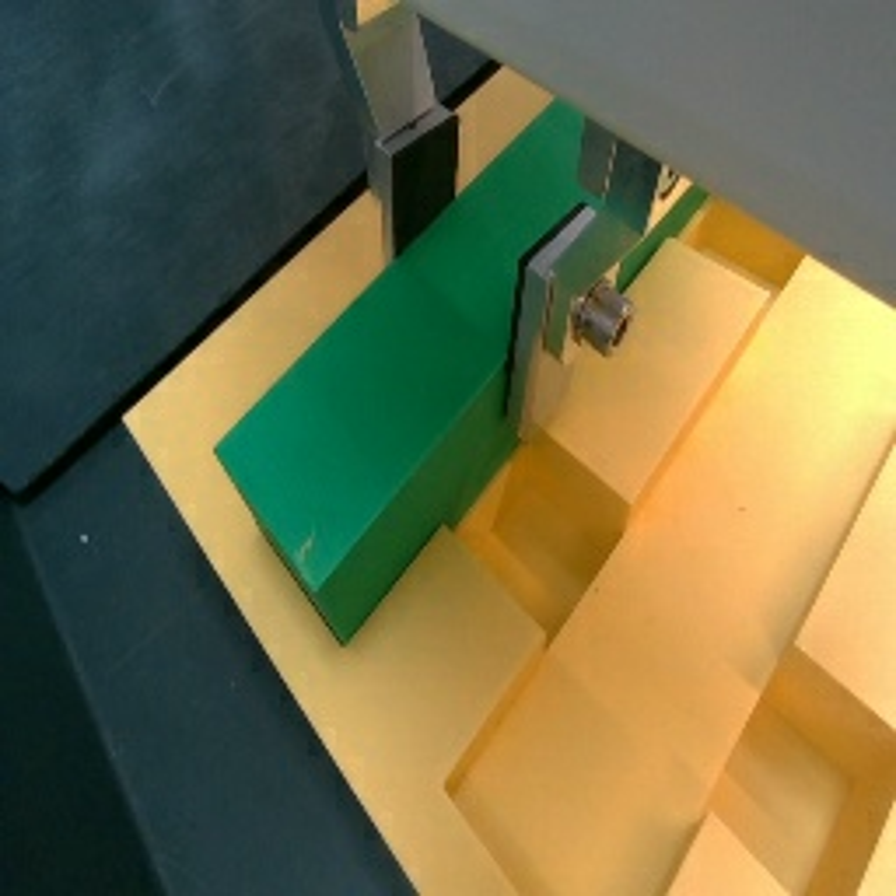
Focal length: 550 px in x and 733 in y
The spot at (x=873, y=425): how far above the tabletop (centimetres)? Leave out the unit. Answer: 3.6
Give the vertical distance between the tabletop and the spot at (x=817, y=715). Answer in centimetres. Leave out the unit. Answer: 3.3
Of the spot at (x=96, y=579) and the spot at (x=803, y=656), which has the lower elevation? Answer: spot at (x=96, y=579)
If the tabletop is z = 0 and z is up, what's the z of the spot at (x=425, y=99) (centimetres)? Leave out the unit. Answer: 9.9
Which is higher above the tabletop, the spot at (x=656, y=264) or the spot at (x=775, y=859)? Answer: spot at (x=656, y=264)
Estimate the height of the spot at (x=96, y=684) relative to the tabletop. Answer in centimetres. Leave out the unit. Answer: 0.0
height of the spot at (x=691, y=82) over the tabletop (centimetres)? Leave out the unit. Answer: 13.7
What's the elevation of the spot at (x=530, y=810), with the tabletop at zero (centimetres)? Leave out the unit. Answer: 4.0
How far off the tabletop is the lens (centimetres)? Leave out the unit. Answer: 17.0
